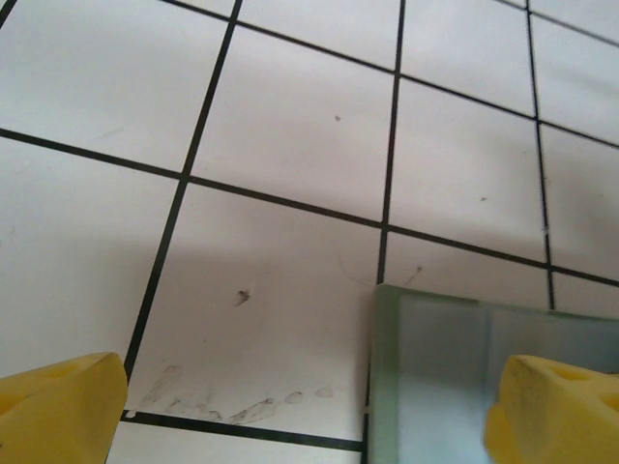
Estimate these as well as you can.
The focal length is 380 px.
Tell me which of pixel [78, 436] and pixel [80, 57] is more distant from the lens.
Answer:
Pixel [80, 57] sits farther back.
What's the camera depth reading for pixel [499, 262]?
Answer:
About 20.3 cm from the camera.
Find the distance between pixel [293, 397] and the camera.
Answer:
Pixel [293, 397] sits about 15.7 cm away.
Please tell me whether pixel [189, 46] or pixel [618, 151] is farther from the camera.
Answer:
I think pixel [618, 151].
